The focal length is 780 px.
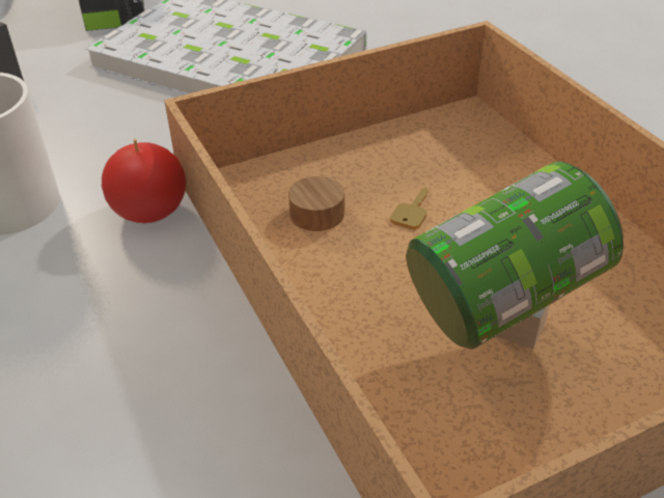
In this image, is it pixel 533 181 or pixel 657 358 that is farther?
pixel 657 358

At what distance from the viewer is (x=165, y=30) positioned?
0.815 metres

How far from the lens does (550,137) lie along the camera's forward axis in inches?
25.98

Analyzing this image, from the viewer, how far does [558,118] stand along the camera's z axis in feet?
2.108

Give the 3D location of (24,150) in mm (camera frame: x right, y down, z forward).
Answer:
(-226, -72, 576)

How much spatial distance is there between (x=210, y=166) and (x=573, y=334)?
0.269 metres

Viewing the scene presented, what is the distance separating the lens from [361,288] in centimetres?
54.9

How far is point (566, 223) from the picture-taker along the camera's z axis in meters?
0.440

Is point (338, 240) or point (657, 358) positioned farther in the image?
point (338, 240)

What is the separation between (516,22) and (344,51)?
0.217 m

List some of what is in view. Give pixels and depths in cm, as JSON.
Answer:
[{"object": "cylinder", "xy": [316, 203], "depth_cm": 58.8}, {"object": "can", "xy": [515, 253], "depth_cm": 43.4}, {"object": "book", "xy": [217, 44], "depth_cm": 79.1}, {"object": "key", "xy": [410, 213], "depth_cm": 60.6}]

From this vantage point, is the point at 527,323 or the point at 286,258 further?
the point at 286,258

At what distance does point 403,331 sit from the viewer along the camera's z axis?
1.701ft

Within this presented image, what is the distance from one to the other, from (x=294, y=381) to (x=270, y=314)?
0.044 meters

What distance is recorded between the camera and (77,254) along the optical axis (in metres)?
0.585

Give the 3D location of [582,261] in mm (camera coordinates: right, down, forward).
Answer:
(143, 7, 445)

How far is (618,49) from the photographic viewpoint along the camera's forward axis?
815 millimetres

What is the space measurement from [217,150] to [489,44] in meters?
0.262
